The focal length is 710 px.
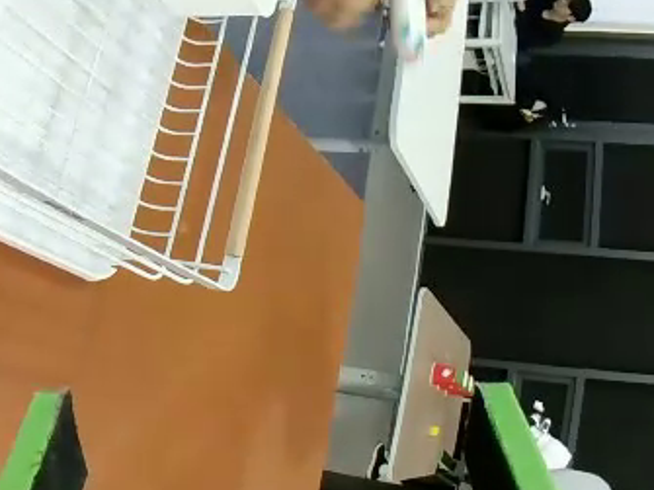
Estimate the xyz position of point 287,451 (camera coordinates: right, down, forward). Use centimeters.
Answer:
(-5.7, 32.3, 107.1)

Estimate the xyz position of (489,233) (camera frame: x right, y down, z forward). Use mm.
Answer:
(1252, -83, 5372)

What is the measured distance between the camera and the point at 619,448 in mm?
4592

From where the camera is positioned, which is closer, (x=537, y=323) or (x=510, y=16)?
(x=510, y=16)

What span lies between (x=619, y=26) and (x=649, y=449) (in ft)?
10.61

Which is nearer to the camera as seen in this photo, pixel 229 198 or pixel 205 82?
pixel 205 82

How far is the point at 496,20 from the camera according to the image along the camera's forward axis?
426.4cm

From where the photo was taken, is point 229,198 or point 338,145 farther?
point 338,145

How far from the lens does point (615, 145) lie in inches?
203.58

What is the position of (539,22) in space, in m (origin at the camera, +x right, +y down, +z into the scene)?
(1.565, -1.588, 4.812)

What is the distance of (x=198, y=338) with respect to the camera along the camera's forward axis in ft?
2.57

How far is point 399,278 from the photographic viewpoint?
5.16 metres

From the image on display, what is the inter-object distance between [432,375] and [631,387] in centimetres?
302.2

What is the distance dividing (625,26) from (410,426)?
435.9 cm

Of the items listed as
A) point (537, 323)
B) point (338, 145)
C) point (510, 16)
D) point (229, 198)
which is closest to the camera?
point (229, 198)

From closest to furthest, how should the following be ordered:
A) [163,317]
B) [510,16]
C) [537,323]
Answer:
[163,317]
[510,16]
[537,323]

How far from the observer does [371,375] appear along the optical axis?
7.160 feet

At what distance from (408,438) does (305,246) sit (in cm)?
128.6

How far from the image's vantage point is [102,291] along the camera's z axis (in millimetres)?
617

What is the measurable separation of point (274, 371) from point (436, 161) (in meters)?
0.89

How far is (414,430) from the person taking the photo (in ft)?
7.27

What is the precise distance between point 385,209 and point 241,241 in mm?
4219

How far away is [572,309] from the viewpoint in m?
4.98
